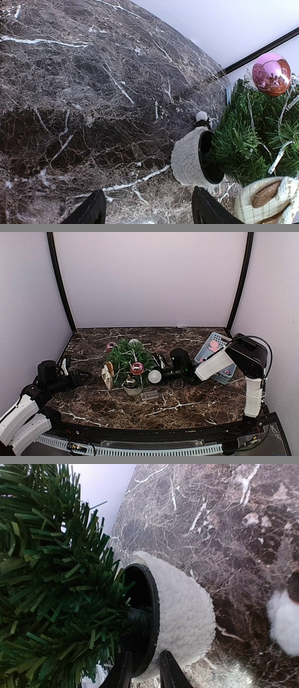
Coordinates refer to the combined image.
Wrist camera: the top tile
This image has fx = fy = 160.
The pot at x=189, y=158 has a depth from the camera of 245 mm.
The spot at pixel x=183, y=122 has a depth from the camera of 350 mm.
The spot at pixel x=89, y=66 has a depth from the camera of 239 mm.
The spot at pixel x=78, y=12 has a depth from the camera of 266 mm.
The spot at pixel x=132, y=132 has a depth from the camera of 248 mm.
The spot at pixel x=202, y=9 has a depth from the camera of 510 mm.
